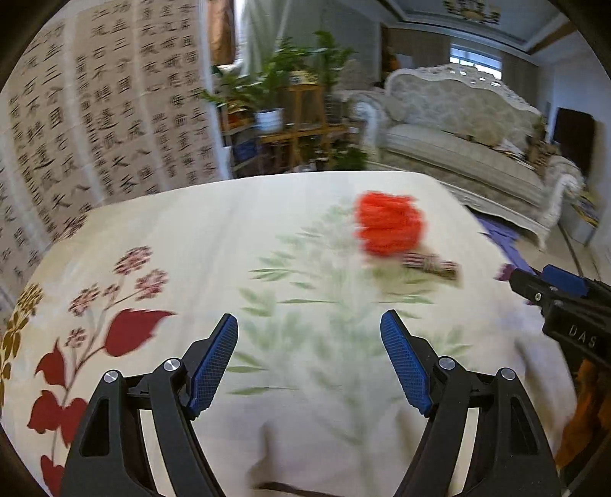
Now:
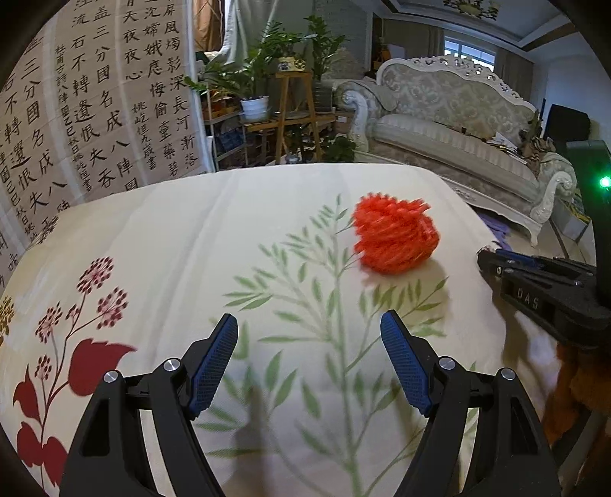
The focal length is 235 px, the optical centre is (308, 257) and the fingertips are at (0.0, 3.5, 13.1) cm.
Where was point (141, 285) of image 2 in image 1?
[177, 267]
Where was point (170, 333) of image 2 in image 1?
[204, 304]
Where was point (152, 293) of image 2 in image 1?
[187, 274]
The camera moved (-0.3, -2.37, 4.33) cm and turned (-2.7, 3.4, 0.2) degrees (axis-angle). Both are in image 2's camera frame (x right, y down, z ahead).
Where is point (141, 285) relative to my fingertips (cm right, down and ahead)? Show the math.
Same point in image 1: (177, 267)
Lens distortion: too large to triangulate
Estimated depth ≈ 16.7 cm
Right of the camera ≈ -14.7 cm
Down from the camera ≈ 2.5 cm
From the fingertips = (right, down, depth) − fingertips = (-14.7, 2.5, 16.7) − (0.0, 3.5, 13.1) = (-14.7, -1.0, 3.6) cm
Would the fingertips close on that exact spot? no
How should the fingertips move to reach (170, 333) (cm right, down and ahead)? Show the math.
Same point in image 1: (204, 304)
Lens distortion: too large to triangulate
Estimated depth ≈ 13.8 cm
Right of the camera ≈ -9.7 cm
Down from the camera ≈ 5.3 cm
From the fingertips = (right, down, depth) − fingertips = (-9.7, 5.3, 13.8) − (0.0, 3.5, 13.1) = (-9.7, 1.8, 0.7) cm
Would the fingertips close on that exact spot? no
